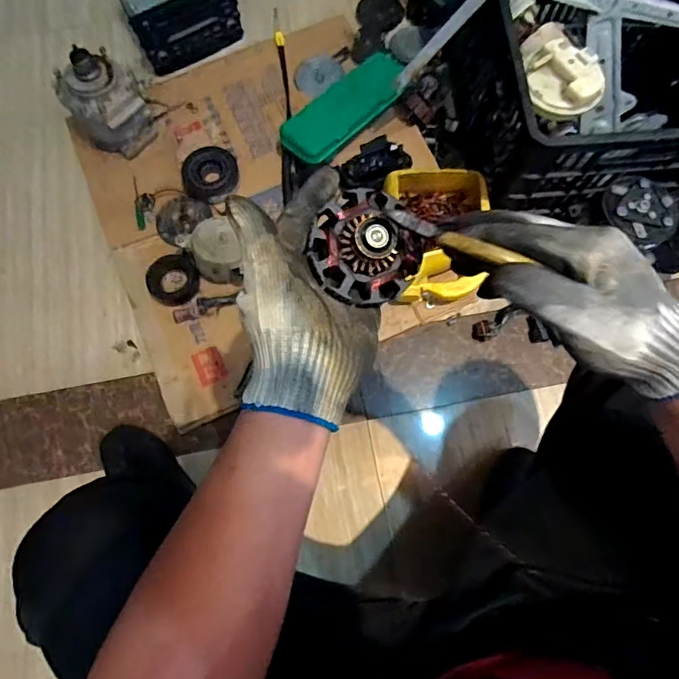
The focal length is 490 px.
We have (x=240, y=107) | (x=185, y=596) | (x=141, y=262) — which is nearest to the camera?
(x=185, y=596)

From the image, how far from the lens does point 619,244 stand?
0.906ft

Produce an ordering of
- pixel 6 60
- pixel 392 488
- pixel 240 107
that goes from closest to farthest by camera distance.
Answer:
1. pixel 392 488
2. pixel 240 107
3. pixel 6 60

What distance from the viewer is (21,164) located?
100.7 centimetres

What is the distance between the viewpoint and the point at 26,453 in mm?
842

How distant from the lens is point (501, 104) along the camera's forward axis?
76.1 cm

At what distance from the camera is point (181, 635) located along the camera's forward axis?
25.6cm

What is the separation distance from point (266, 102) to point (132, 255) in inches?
16.54

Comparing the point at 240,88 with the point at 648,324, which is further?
the point at 240,88

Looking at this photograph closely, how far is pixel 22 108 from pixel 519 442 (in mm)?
1213

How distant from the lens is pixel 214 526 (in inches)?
10.74

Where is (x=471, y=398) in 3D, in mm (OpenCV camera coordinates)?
(227, 101, 845)

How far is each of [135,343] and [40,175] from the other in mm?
438

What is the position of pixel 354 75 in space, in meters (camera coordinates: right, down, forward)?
(0.029, -0.529, 0.979)

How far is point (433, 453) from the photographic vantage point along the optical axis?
81.4 cm

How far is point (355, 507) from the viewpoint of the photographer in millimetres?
792

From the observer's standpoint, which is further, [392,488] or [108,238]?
[108,238]

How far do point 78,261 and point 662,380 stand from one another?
3.109 feet

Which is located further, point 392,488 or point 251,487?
point 392,488

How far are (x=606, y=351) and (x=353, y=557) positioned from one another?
0.615m

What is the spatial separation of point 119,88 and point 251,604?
3.100 feet

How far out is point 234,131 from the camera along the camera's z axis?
999 millimetres

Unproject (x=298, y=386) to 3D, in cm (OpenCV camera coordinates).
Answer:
(-2.4, 2.7, 28.3)
